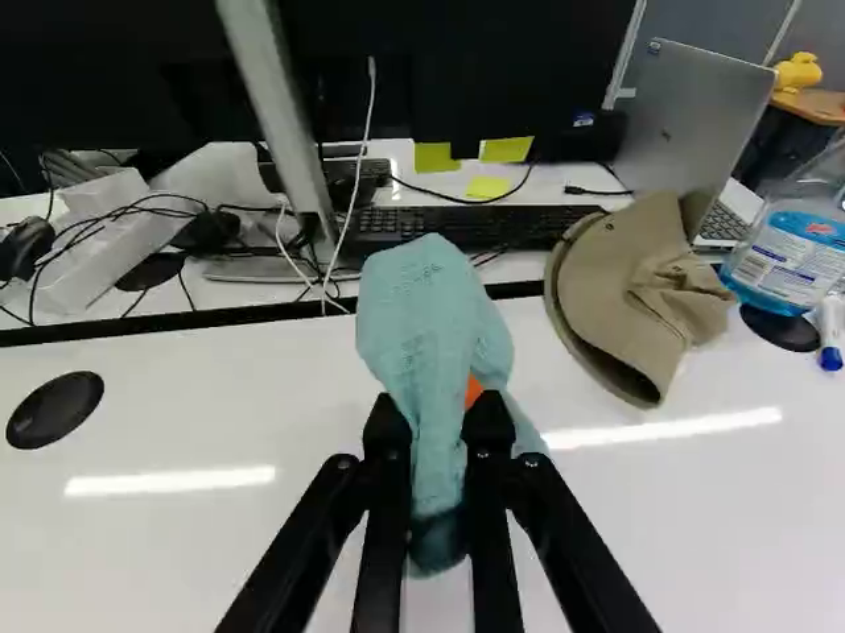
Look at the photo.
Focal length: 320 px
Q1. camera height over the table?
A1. 281 mm

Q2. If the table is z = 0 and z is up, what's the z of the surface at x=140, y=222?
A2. 49 mm

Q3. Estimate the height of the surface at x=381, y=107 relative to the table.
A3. 173 mm

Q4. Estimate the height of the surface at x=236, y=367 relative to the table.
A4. 0 mm

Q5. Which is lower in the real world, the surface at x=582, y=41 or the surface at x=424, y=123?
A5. the surface at x=424, y=123

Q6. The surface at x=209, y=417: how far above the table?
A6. 0 mm

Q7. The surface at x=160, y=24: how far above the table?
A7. 259 mm

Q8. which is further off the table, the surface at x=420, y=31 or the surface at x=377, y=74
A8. the surface at x=420, y=31

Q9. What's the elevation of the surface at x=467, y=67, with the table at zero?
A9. 212 mm

